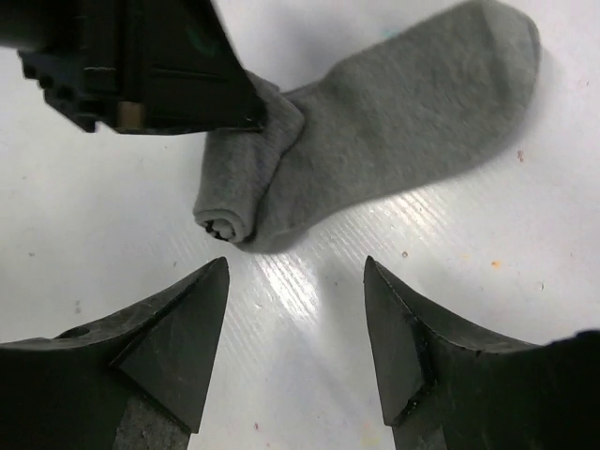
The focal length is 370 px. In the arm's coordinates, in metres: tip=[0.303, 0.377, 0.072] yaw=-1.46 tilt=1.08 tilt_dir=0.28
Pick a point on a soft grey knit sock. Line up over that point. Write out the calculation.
Soft grey knit sock: pixel (413, 110)
Where the gripper would land: (331, 274)
Gap right in the picture ≈ 0.048 m
Gap up in the picture ≈ 0.085 m
Picture right, in the arm's axes = (cos(yaw), sin(yaw)) = (cos(-1.46), sin(-1.46)) = (0.111, -0.994)
Picture up, in the arm's axes = (-sin(yaw), cos(yaw)) = (0.994, 0.111)
Move = gap right × picture right + gap up × picture up = 0.048 × (0.111, -0.994) + 0.085 × (0.994, 0.111) = (0.090, -0.038) m
Target = tip + move = (0.303, 0.377) + (0.090, -0.038) = (0.393, 0.339) m
Distance to move = √(0.090² + (-0.038)²) = 0.098 m
Lined up before the move (within 0.02 m)? 0.098 ≥ 0.02, so no
